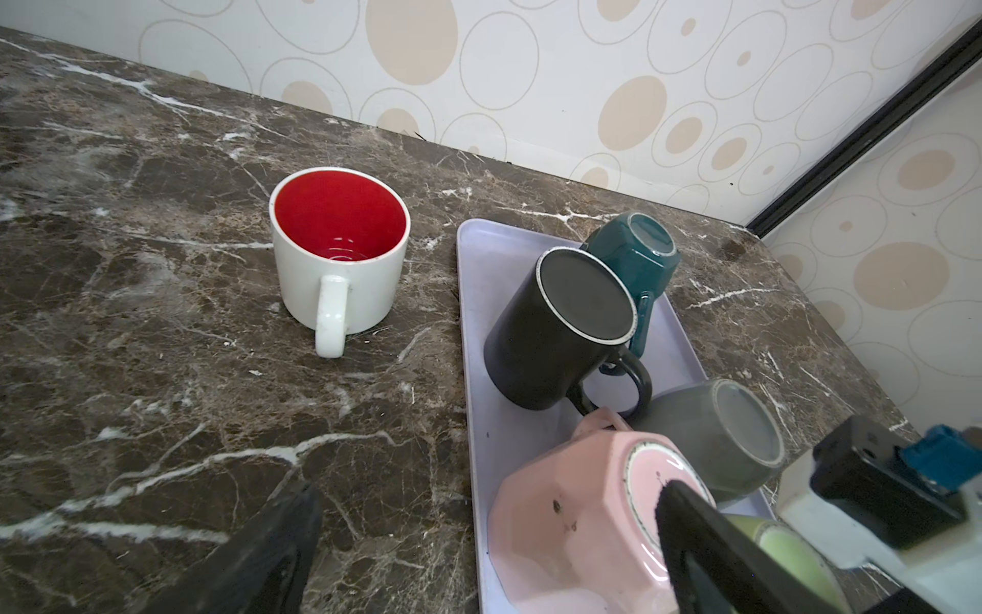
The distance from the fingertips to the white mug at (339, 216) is 235 mm.
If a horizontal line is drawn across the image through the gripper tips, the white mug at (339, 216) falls above it.
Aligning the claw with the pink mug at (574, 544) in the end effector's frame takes 39 mm to the right and 63 mm down.
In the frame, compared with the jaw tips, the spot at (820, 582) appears lower.
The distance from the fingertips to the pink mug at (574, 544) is 78 mm.
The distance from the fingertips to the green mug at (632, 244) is 229 mm.
